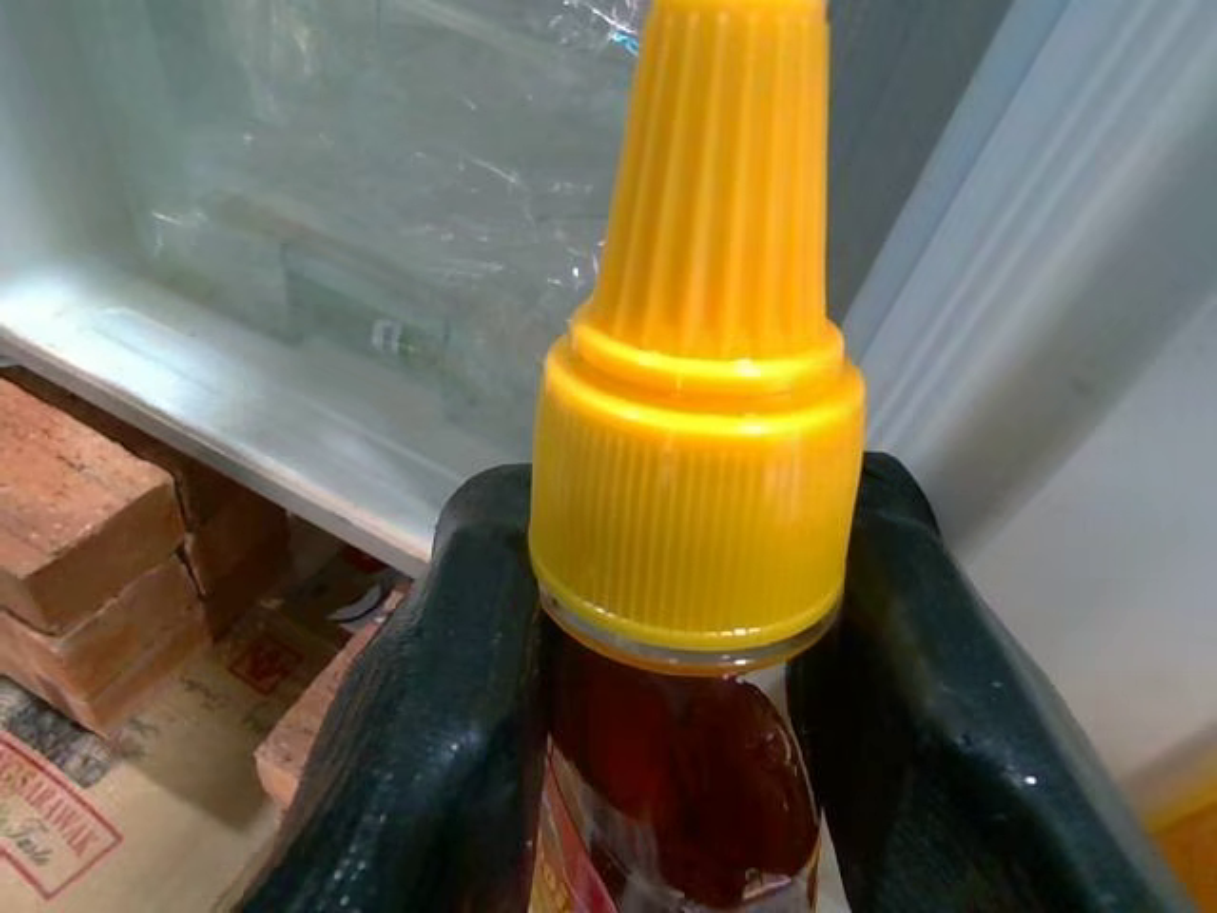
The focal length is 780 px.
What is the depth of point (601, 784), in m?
0.070
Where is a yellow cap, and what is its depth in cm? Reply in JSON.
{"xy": [698, 447], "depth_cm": 5.6}
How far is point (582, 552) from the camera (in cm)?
6.2
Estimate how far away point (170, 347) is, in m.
0.437
